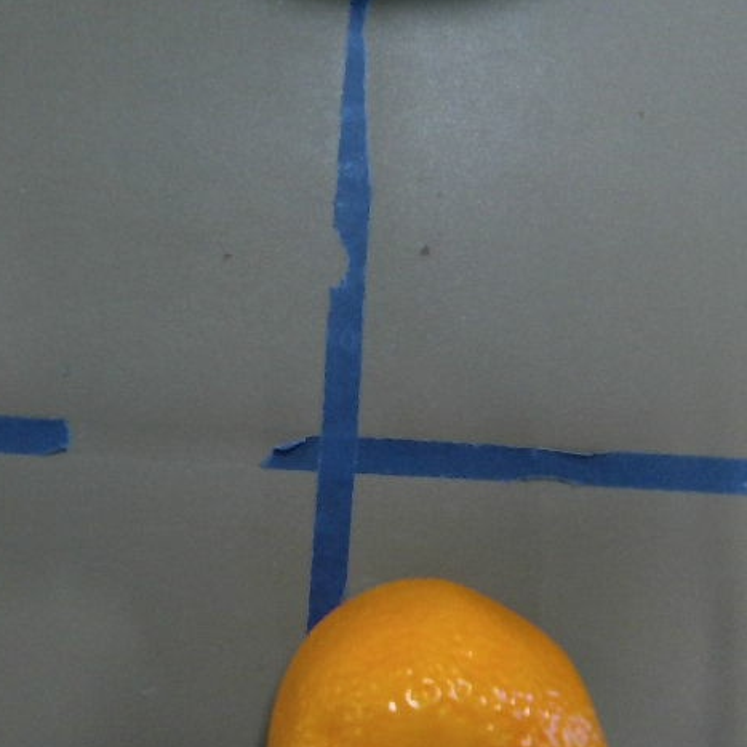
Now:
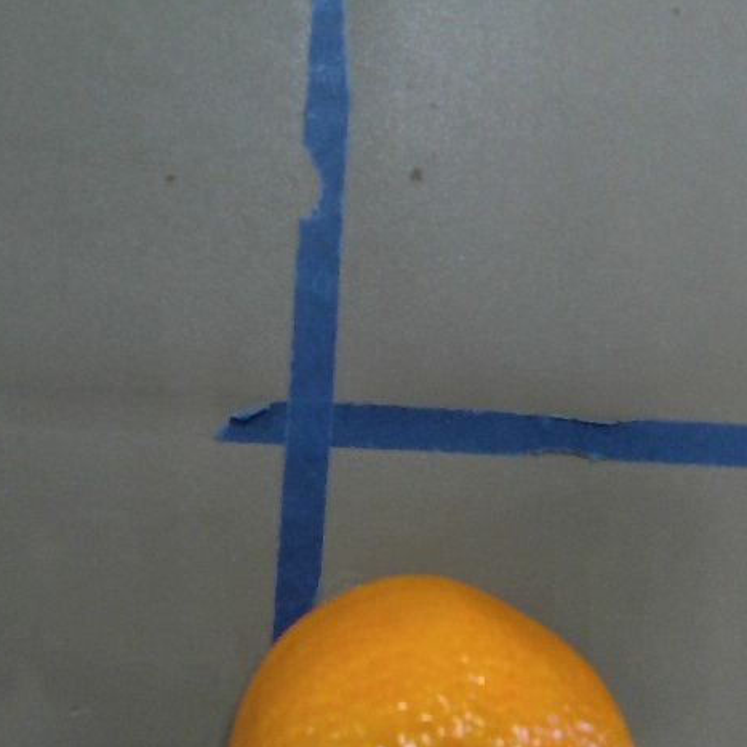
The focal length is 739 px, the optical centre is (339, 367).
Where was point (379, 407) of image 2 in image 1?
[395, 440]
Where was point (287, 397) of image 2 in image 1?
[319, 432]
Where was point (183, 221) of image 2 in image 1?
[236, 290]
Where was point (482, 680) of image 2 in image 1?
[471, 654]
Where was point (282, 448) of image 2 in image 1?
[315, 474]
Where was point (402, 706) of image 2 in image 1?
[408, 671]
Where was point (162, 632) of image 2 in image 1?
[217, 625]
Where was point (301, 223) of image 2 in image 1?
[331, 290]
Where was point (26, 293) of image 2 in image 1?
[111, 348]
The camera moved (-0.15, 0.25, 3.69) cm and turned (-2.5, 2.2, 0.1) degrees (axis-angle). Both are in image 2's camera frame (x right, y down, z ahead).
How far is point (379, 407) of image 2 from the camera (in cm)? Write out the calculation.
Same point in image 1: (395, 440)
Lens distortion: small
With the camera's turn undone = (395, 440) rotated by (2.5, -2.2, -0.1) degrees = (366, 407)
Disparity in x = 366 - 379 = -13 px
Pixels from centre = 366 - 339 = 27 px
Depth = (focal length × move right - pixels from centre × move ahead) / disparity = (739 × (-0.15) - 27 × 3.69) / (-13) = (-110.85 - 99.63) / (-13) = -210.48 / (-13) = 16.2 cm
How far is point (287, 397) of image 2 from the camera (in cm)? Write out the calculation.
Same point in image 1: (319, 432)
Lens distortion: small
With the camera's turn undone = (319, 432) rotated by (2.5, -2.2, -0.1) degrees = (291, 400)
Disparity in x = 291 - 287 = 4 px, too small to triangulate
Depth by eye ≈ 16.3 cm
